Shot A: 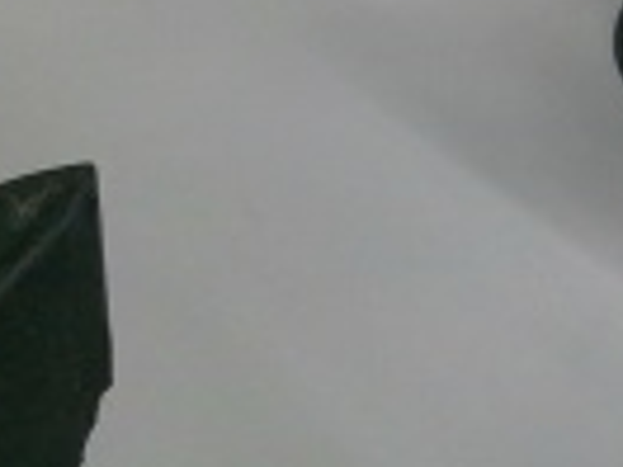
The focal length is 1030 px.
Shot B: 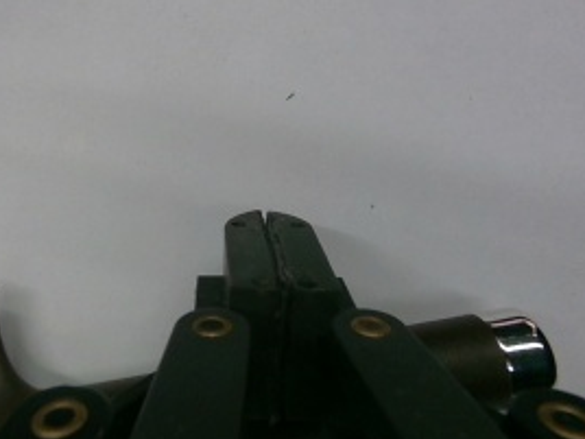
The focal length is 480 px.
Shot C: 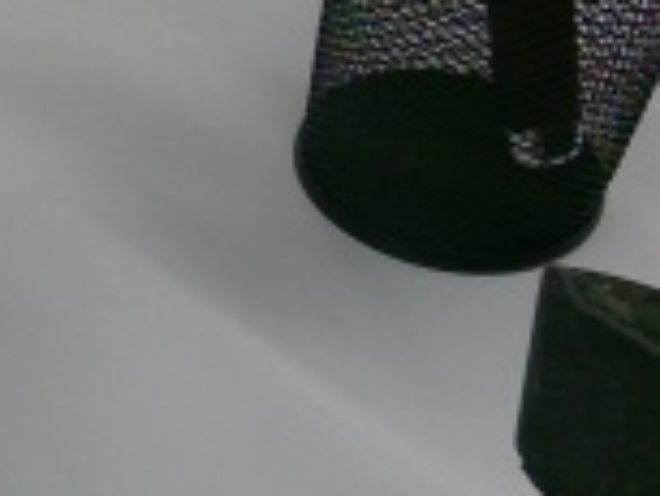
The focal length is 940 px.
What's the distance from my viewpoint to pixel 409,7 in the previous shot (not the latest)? About 15.7cm.
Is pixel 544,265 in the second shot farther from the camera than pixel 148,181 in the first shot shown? Nope.
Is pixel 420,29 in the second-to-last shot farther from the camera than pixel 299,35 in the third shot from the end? Nope.
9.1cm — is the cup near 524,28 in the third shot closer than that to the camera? Nope.
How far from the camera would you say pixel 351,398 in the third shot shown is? About 21.6cm.
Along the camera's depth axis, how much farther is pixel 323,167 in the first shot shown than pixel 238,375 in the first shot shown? About 3.5cm.
